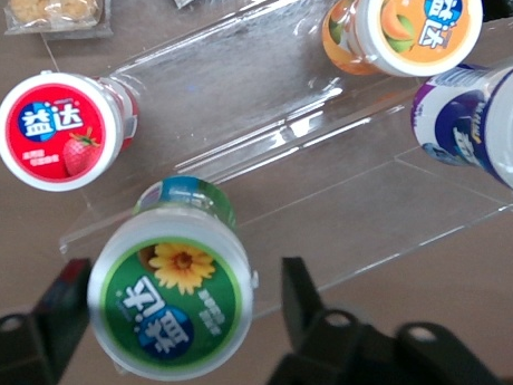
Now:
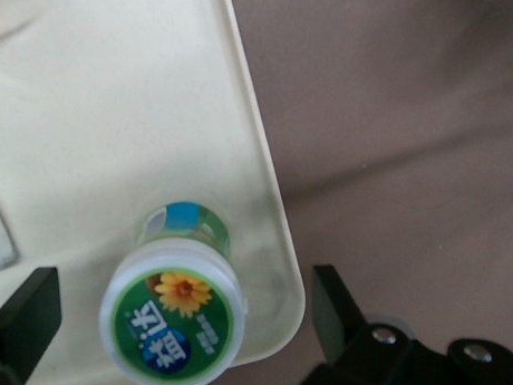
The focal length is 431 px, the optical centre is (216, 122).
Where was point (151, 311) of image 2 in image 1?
moved
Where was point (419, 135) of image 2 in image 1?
[61, 213]
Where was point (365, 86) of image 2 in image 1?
hidden
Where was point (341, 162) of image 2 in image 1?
[6, 212]
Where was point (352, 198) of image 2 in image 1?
[7, 236]
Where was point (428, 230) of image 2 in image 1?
[49, 275]
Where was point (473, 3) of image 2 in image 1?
hidden
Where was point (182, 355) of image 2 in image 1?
moved
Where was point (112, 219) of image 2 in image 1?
out of view
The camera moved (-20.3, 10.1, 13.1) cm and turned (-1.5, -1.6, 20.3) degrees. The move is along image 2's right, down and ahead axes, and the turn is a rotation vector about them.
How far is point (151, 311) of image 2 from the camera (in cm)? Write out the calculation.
In image 1: it moved, so can't triangulate
Depth by eye ~ 15.8 cm
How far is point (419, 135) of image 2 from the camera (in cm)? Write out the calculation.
In image 1: (61, 213)
Lens distortion: small
Without the rotation = (61, 213) rotated by (1.5, 1.6, -20.3) degrees = (114, 246)
Disparity in x = 114 - 419 = -305 px
Pixels from centre = 114 - 216 = -102 px
Depth = (focal length * move right - pixels from centre * move ahead) / disparity = (431 * (-20.3) - (-102) * 13.1) / (-305) = (-8749.3 - (-1336.2)) / (-305) = -7413.1 / (-305) = 24.3 cm
